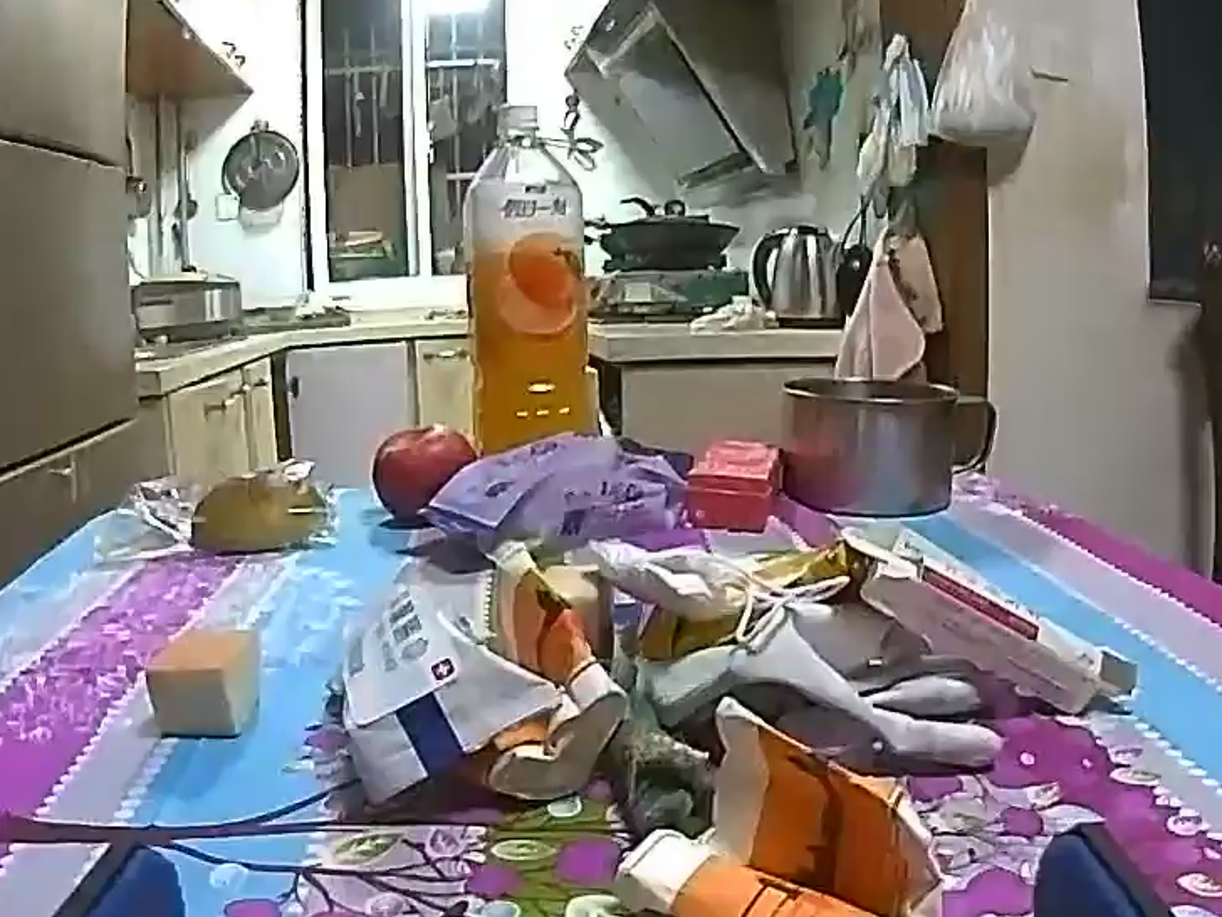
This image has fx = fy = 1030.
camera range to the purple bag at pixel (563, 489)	65 cm.
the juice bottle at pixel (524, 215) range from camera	68 cm.
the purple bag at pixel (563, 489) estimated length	17 cm.
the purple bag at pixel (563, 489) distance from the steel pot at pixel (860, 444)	23 cm.
